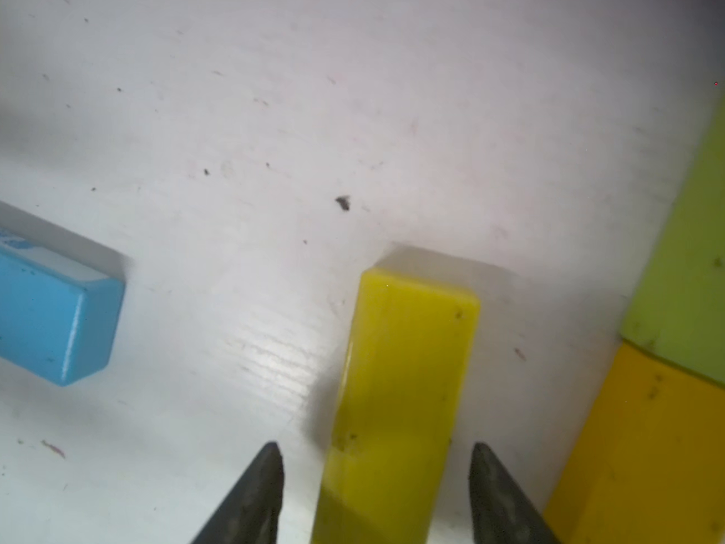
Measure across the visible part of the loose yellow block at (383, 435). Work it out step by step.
Real size ≈ 2.9 cm
Opposite edges: (333, 425), (449, 448)
Size in pixels = √((449 − 333)² + (448 − 425)²) = 118 px
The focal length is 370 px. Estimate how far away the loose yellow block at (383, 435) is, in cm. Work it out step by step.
Distance = focal length × real size / size in pixels = 370 × 2.9 / 118 = 9.1 cm
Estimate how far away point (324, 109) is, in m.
0.100
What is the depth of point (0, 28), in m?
0.114
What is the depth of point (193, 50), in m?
0.104
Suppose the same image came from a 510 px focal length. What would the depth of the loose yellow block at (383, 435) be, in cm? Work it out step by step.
Distance = focal length × real size / size in pixels = 510 × 2.9 / 118 = 12.5 cm
